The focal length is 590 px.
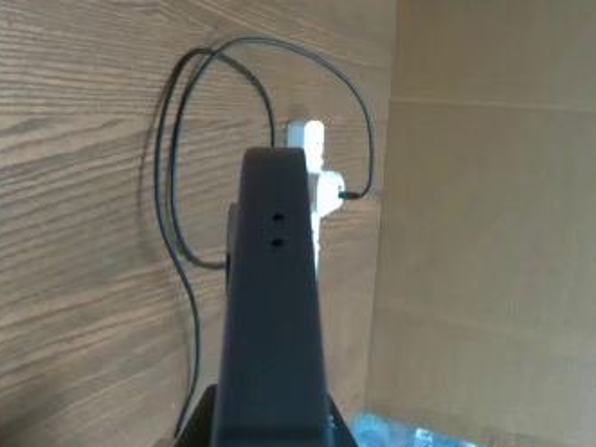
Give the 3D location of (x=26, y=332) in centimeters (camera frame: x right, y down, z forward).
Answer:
(-17.6, 7.0, 37.3)

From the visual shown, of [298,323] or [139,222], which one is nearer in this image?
[298,323]

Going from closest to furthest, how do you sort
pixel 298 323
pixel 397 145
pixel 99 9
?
1. pixel 298 323
2. pixel 99 9
3. pixel 397 145

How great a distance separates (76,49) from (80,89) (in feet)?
0.085

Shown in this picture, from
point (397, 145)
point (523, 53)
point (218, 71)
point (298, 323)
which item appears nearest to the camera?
point (298, 323)

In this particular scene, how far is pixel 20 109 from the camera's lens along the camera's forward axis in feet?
1.131

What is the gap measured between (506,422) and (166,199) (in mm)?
807

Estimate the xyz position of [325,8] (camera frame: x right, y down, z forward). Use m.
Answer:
(0.033, -0.270, 0.728)

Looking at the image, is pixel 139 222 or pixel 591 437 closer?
pixel 139 222

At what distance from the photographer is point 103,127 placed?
41.0cm

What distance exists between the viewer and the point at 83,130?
0.394m

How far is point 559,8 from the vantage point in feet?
2.960

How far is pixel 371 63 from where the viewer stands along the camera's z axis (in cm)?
92.0

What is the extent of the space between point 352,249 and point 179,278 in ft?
1.515

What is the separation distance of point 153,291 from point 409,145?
0.653m

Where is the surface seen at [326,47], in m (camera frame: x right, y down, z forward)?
(0.036, -0.226, 0.750)

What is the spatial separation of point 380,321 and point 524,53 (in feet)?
1.718

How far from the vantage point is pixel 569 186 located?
93.4cm

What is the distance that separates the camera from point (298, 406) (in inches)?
3.06

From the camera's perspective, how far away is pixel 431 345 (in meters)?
1.065

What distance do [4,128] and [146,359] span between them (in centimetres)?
23.6

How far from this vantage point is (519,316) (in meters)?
0.995

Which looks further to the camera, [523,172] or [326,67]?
[523,172]
